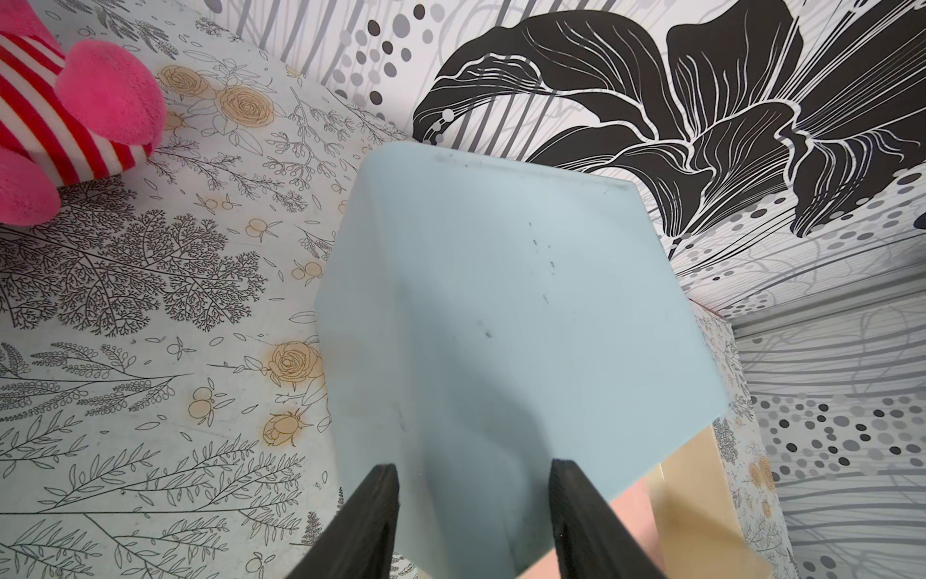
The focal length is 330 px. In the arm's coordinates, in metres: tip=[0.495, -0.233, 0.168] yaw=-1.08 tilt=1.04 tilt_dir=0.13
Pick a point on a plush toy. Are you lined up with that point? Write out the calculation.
Plush toy: pixel (82, 103)
Spot straight below the gripper: (469, 476)
Gap right in the picture ≈ -0.163 m
Gap up in the picture ≈ 0.149 m
Picture right, in the arm's axes = (cos(yaw), sin(yaw)) = (cos(-1.08), sin(-1.08)) = (0.471, -0.882)
Picture up, in the arm's axes = (-sin(yaw), cos(yaw)) = (0.882, 0.471)
Move = gap right × picture right + gap up × picture up = -0.163 × (0.471, -0.882) + 0.149 × (0.882, 0.471) = (0.055, 0.214) m
Goal = tip + move = (0.495, -0.233) + (0.055, 0.214) = (0.550, -0.019) m
Length of the move = √(0.055² + 0.214²) = 0.221 m
Lined up (within 0.02 m)? 0.221 ≥ 0.02, so no
